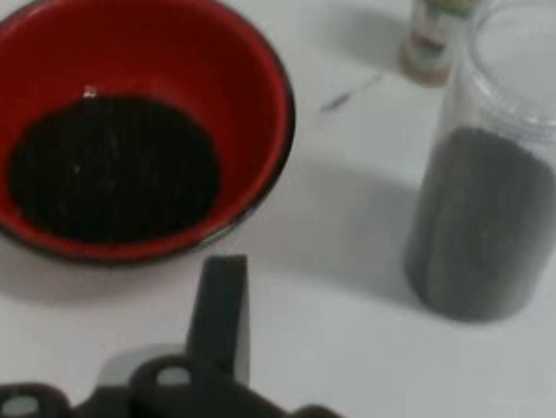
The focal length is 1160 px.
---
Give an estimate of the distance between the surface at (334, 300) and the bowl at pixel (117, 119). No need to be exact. about 14 centimeters
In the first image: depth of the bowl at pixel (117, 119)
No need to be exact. about 58 centimeters
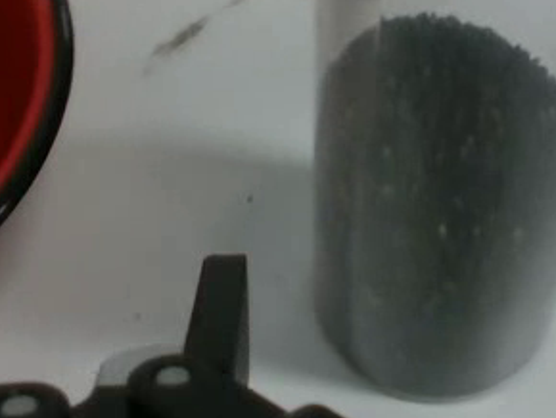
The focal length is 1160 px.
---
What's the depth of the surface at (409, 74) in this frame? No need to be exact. about 19 centimeters
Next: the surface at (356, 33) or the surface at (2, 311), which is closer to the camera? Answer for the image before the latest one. the surface at (2, 311)
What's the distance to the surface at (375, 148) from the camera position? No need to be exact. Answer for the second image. about 22 centimeters
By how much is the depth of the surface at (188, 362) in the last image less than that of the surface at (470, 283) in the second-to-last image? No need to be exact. 37 centimeters
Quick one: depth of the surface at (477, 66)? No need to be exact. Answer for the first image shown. about 40 centimeters
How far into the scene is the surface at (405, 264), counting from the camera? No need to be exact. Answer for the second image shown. about 24 centimeters
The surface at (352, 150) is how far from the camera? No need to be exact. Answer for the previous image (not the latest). about 59 centimeters
